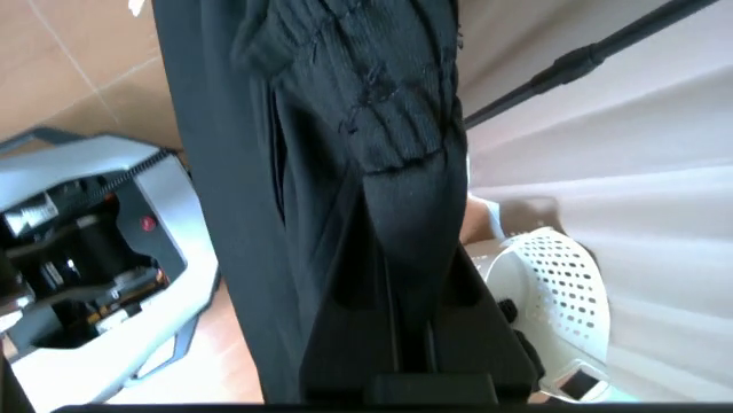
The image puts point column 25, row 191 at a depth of 0.778 metres.
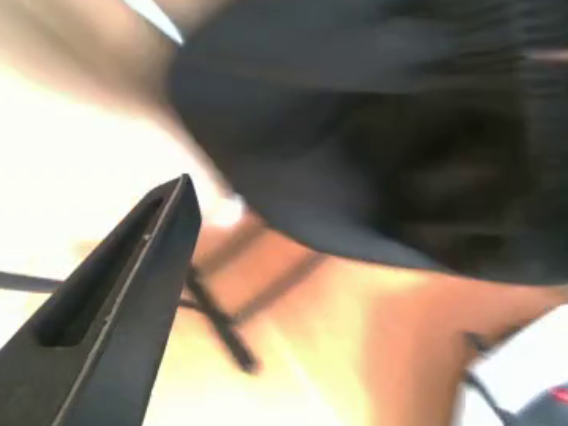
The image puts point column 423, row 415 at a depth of 1.150 metres.
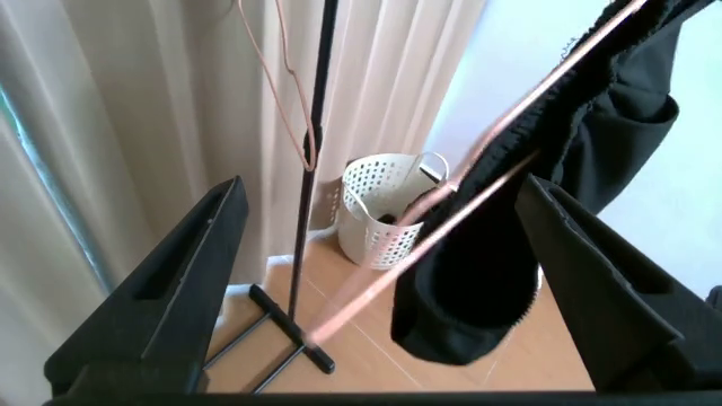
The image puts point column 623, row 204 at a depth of 1.310 metres.
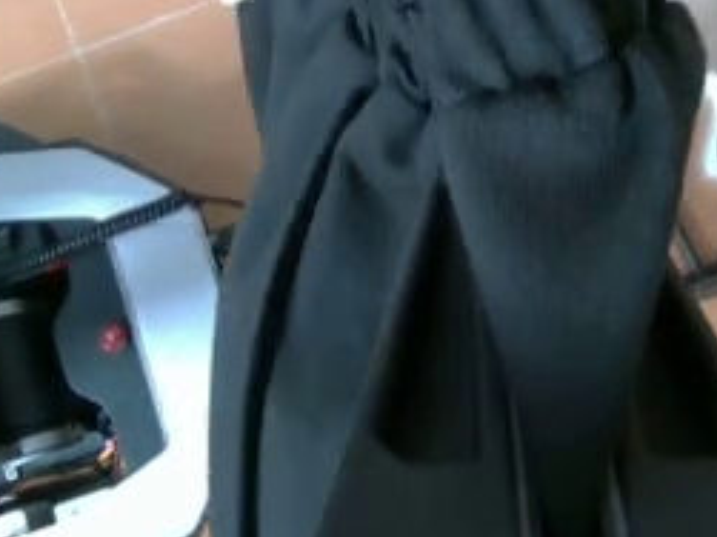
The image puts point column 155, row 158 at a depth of 1.317 metres.
